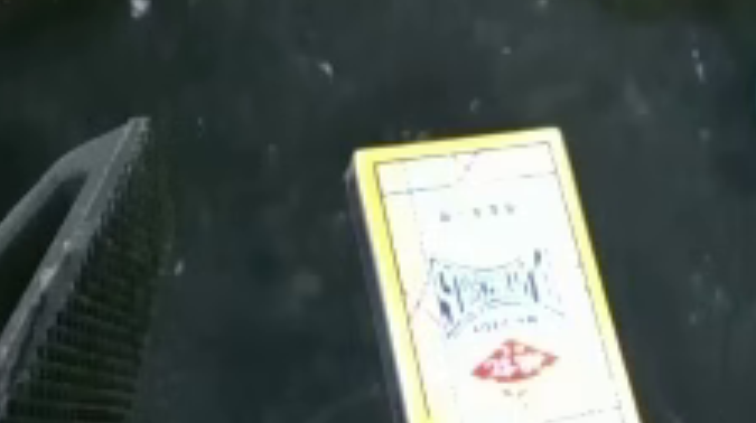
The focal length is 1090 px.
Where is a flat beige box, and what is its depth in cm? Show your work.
Location: (498, 307)
Endpoints: (383, 331), (601, 292)
Size in pixels = √((601 - 383)² + (331 - 292)²) = 221 px
Actual size ≈ 6.1 cm
Depth = focal length × actual size / size in pixels = 1090 × 6.1 / 221 = 30.1 cm
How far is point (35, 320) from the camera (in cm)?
8.5
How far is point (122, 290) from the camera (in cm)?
10.2
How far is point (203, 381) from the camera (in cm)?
28.1
